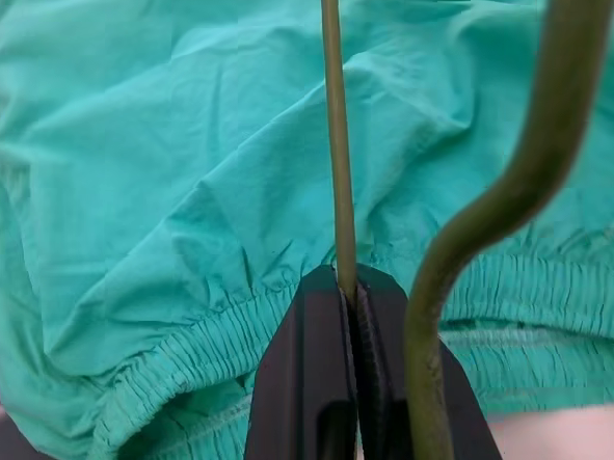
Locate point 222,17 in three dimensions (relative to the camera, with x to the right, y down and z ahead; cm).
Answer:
(-3.8, -9.7, 18.5)

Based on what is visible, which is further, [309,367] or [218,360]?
[218,360]

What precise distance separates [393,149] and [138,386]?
0.339ft

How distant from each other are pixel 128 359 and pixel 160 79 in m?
0.118

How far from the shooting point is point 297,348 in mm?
66

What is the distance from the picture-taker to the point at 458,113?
14.4 centimetres

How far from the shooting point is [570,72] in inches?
1.43

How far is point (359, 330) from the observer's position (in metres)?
0.073

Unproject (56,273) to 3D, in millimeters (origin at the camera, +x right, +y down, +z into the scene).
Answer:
(-88, 15, 141)

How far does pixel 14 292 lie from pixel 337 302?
0.464 ft

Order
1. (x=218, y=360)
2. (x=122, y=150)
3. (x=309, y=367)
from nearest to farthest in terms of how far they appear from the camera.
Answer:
1. (x=309, y=367)
2. (x=218, y=360)
3. (x=122, y=150)

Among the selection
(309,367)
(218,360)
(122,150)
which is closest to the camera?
(309,367)

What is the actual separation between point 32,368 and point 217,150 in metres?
0.100

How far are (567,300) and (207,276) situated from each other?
0.107 metres

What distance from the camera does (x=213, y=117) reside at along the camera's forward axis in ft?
0.528

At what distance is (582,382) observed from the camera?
0.401 ft

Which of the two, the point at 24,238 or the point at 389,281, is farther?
the point at 24,238

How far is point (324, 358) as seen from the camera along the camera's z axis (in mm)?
63

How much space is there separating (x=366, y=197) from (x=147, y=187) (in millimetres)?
84

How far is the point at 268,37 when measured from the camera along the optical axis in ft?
0.580

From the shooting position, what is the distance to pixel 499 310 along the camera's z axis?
4.79 inches

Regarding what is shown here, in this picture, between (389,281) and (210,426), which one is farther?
(210,426)

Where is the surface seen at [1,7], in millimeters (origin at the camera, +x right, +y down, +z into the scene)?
(-160, -117, 211)
